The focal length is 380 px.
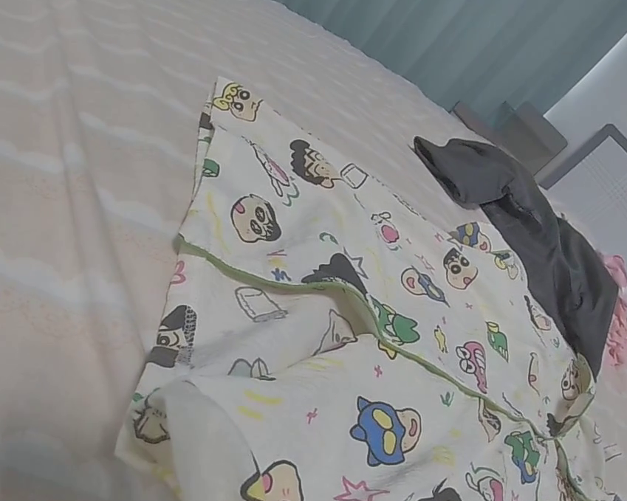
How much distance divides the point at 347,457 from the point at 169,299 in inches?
4.62

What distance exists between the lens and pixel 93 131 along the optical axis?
230mm

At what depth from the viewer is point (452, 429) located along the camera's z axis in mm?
247

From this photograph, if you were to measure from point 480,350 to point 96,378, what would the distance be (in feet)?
1.062

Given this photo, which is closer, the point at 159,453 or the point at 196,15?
the point at 159,453

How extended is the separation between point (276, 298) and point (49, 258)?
0.407ft

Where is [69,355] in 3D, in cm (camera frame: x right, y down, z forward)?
(-9.5, 3.8, 12.5)

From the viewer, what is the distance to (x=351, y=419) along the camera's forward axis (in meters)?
0.189

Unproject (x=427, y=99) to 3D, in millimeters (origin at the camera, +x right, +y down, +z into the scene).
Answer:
(383, -490, 1292)

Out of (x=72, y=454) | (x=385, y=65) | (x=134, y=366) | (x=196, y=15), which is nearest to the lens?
(x=72, y=454)

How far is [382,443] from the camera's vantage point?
0.645 feet

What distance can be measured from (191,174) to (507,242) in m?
0.573

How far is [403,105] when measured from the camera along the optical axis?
921mm

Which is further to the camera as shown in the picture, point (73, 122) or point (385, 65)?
point (385, 65)

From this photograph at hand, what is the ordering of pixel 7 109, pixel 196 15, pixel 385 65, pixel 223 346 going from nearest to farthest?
pixel 223 346 < pixel 7 109 < pixel 196 15 < pixel 385 65

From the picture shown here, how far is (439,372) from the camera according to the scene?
0.884 ft

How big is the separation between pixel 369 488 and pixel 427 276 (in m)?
0.235

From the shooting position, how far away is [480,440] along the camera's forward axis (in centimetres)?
25.7

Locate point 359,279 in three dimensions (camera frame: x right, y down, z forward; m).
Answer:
(0.031, 0.018, 0.265)

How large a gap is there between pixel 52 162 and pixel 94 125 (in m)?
0.058

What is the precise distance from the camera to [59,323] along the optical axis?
131 mm

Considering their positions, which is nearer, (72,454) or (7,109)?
(72,454)

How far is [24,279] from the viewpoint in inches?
5.27
